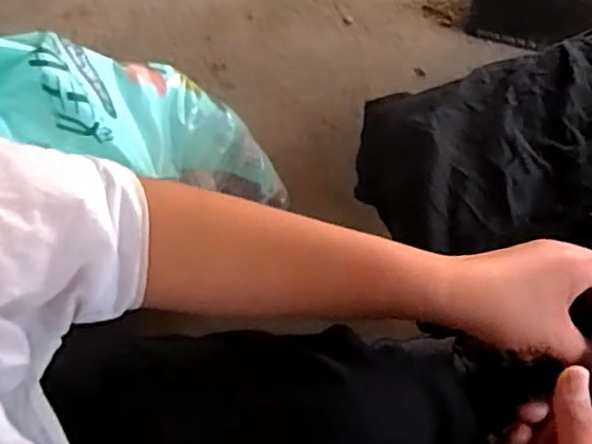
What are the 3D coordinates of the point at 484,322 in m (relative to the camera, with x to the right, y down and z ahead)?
(0.110, 0.057, 0.379)

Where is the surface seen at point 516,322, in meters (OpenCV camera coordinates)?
(0.129, 0.057, 0.377)

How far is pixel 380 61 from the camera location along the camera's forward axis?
117.8 centimetres

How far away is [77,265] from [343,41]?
3.156 feet

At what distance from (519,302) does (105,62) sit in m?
0.601

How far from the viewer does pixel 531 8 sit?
1.080 metres

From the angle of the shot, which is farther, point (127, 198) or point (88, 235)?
point (127, 198)

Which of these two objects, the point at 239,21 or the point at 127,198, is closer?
the point at 127,198

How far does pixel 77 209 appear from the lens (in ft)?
1.091

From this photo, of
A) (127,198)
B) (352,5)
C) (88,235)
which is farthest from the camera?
(352,5)

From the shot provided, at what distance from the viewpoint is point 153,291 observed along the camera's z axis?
1.305ft

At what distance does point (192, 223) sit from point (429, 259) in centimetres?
14.0

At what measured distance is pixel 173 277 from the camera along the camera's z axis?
1.283ft

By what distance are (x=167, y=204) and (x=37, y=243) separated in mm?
92

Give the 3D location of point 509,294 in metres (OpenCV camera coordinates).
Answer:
(0.124, 0.041, 0.374)

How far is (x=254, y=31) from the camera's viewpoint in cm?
126.6

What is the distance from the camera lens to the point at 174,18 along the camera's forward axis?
52.00 inches

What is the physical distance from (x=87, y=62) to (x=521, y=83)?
19.52 inches

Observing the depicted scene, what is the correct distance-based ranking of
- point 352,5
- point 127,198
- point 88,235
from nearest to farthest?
point 88,235 < point 127,198 < point 352,5

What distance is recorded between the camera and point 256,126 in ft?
3.805

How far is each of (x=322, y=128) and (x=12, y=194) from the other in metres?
0.868

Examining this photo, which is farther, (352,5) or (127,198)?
(352,5)

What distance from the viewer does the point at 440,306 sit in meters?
0.381
